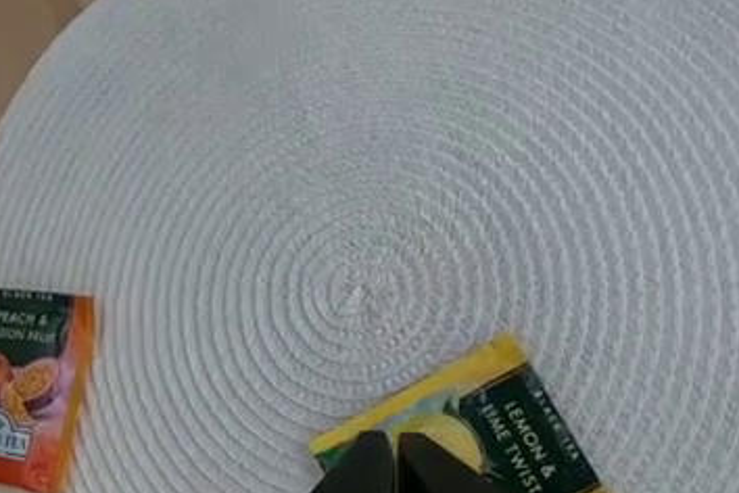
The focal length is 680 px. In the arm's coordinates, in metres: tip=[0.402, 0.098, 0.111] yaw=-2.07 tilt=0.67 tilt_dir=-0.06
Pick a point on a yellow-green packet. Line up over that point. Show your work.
Yellow-green packet: at (481, 406)
Spot straight below the gripper: (485, 482)
Offset right in the picture ≈ 0.000 m
Offset up in the picture ≈ 0.023 m
Picture right, in the arm's axes = (cos(yaw), sin(yaw)) = (cos(-2.07), sin(-2.07)) = (-0.479, -0.878)
Picture up, in the arm's axes = (-sin(yaw), cos(yaw)) = (0.878, -0.479)
Move = offset right × picture right + offset up × picture up = 0.000 × (-0.479, -0.878) + 0.023 × (0.878, -0.479) = (0.020, -0.011) m
New position = tip + move = (0.402, 0.098) + (0.020, -0.011) = (0.422, 0.087) m
Distance to move = √(0.020² + (-0.011)²) = 0.023 m
Already lined up (within 0.02 m)? 0.023 ≥ 0.02, so no
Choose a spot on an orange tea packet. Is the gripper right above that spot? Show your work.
Orange tea packet: at (21, 339)
Spot straight below the gripper: (485, 482)
Offset right in the picture ≈ -0.172 m
Offset up in the picture ≈ 0.054 m
Picture right, in the arm's axes = (cos(yaw), sin(yaw)) = (cos(-2.07), sin(-2.07)) = (-0.479, -0.878)
Picture up, in the arm's axes = (-sin(yaw), cos(yaw)) = (0.878, -0.479)
Move = offset right × picture right + offset up × picture up = -0.172 × (-0.479, -0.878) + 0.054 × (0.878, -0.479) = (0.130, 0.125) m
New position = tip + move = (0.402, 0.098) + (0.130, 0.125) = (0.532, 0.223) m
Distance to move = √(0.130² + 0.125²) = 0.180 m
Lined up (within 0.02 m)? 0.180 ≥ 0.02, so no
